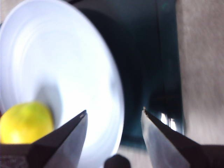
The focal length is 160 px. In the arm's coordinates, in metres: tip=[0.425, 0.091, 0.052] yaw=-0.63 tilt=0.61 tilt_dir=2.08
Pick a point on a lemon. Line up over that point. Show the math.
Lemon: at (24, 122)
Where the gripper would land: (121, 118)
Gap right in the picture ~ -0.105 m
Gap up in the picture ~ -0.019 m
Picture right, in the arm's axes = (cos(yaw), sin(yaw)) = (cos(-0.63), sin(-0.63)) = (0.808, -0.589)
Picture up, in the arm's axes = (-sin(yaw), cos(yaw)) = (0.589, 0.808)
Move = gap right * picture right + gap up * picture up = -0.105 * (0.808, -0.589) + (-0.019) * (0.589, 0.808) = (-0.096, 0.046) m
Target = tip + move = (0.425, 0.091) + (-0.096, 0.046) = (0.329, 0.137) m
Distance to move = sqrt((-0.096)**2 + 0.046**2) = 0.106 m
Lined up already (within 0.02 m)? 0.106 >= 0.02, so no
